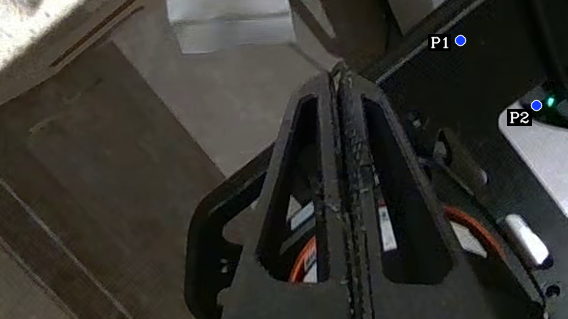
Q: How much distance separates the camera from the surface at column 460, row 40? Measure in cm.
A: 23.6
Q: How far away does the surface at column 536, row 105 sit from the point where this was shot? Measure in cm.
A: 24.5
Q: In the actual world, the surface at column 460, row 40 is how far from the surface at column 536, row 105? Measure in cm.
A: 4.2
